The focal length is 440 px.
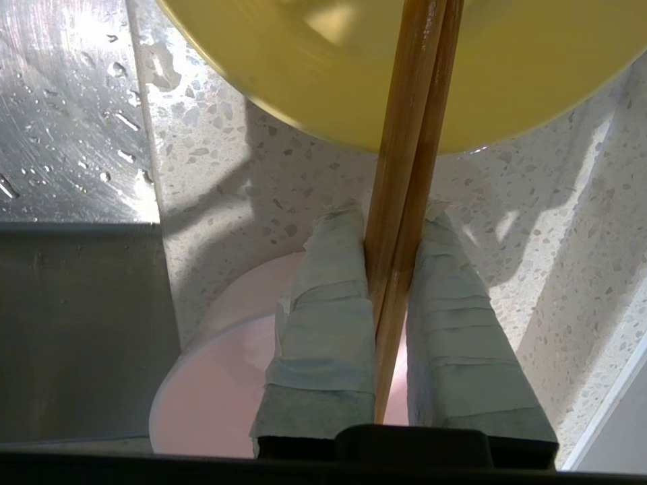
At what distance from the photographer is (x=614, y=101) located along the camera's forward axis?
14.8 centimetres

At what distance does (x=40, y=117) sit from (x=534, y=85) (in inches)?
14.38

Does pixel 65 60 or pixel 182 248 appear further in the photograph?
pixel 65 60

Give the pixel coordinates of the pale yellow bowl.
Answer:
(514, 75)

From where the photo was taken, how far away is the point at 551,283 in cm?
18.7

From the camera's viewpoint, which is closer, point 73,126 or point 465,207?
point 465,207

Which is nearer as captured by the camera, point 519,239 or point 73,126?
point 519,239

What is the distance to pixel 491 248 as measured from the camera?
17.8cm

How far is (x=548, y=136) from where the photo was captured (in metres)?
0.16

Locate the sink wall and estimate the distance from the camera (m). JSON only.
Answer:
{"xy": [29, 120], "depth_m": 0.345}

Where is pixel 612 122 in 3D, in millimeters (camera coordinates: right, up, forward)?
(103, 43, 151)

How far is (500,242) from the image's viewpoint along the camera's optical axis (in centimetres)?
17.6

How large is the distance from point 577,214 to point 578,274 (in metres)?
0.03

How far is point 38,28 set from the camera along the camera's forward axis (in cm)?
31.3

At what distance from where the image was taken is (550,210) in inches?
6.73

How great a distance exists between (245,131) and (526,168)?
10.4 cm

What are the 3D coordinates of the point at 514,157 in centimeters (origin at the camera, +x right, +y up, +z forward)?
(7.1, 3.2, 15.9)

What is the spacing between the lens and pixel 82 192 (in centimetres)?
37.5

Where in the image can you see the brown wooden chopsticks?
[410,135]

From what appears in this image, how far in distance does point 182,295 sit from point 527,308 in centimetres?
15.2

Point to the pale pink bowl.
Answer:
(211, 384)
